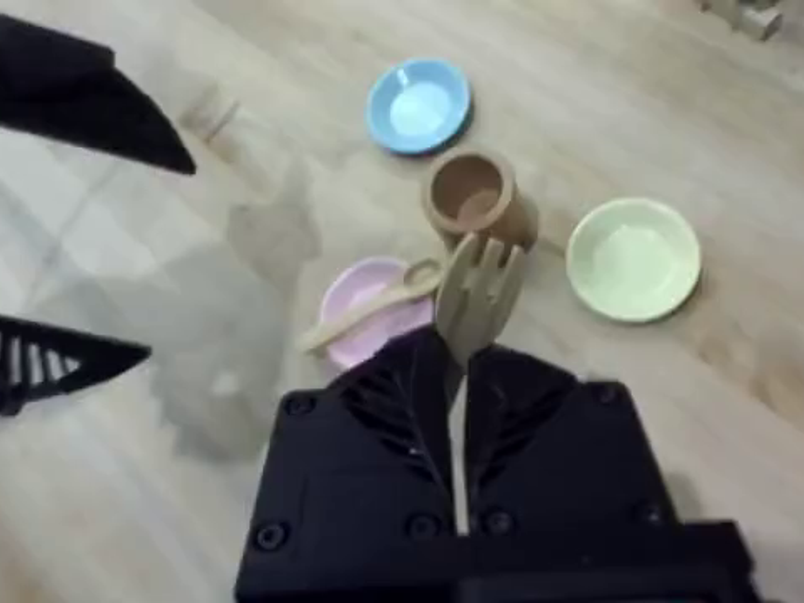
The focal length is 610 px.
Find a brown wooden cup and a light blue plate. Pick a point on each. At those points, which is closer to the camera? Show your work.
Brown wooden cup: pixel (471, 200), depth: about 39.7 cm
Light blue plate: pixel (419, 94), depth: about 45.9 cm
Depths: 39.7 < 45.9
Closer: brown wooden cup
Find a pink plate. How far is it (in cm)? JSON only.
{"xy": [374, 273], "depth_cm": 41.6}
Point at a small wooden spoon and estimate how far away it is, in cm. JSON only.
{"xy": [422, 277], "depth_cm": 39.8}
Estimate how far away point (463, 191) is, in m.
0.392
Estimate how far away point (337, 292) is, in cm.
41.6
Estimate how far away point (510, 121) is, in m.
0.438
